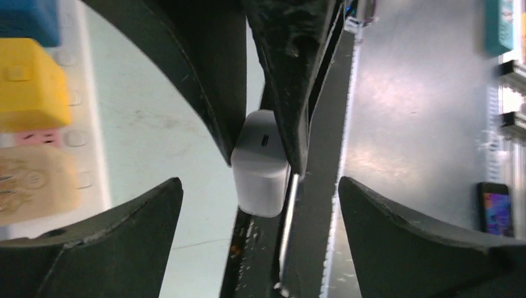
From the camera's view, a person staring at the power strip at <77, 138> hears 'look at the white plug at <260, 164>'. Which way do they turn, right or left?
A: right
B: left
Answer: A: right
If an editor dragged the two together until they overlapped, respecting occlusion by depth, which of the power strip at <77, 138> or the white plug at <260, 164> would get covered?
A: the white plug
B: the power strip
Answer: B: the power strip
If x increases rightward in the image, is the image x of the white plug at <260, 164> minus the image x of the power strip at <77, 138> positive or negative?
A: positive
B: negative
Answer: A: positive
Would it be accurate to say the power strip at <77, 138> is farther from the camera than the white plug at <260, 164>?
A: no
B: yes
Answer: B: yes
